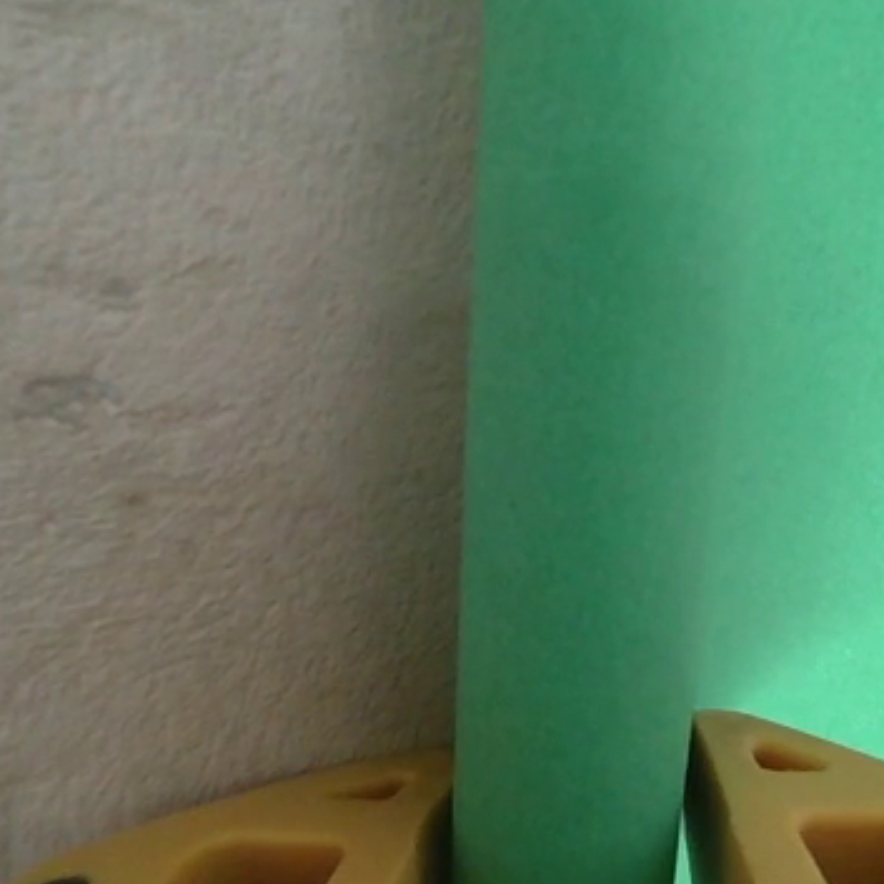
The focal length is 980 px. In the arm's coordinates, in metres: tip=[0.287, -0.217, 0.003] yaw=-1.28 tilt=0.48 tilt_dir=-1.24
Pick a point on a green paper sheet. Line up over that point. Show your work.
Green paper sheet: pixel (860, 88)
Where the gripper would land: (561, 758)
Error right in the image: about 0.020 m
Error up in the image: about 0.062 m
Image right, in the arm's axes = (cos(yaw), sin(yaw)) = (cos(-1.28), sin(-1.28)) = (0.287, -0.958)
Image up, in the arm's axes = (-sin(yaw), cos(yaw)) = (0.958, 0.287)
Move = error right * image right + error up * image up = 0.020 * (0.287, -0.958) + 0.062 * (0.958, 0.287) = (0.065, -0.001) m
New position = tip + move = (0.287, -0.217) + (0.065, -0.001) = (0.352, -0.218) m
Distance to move = sqrt(0.065^2 + (-0.001)^2) = 0.065 m
Lined up before moving (within 0.02 m)? 0.065 >= 0.02, so no
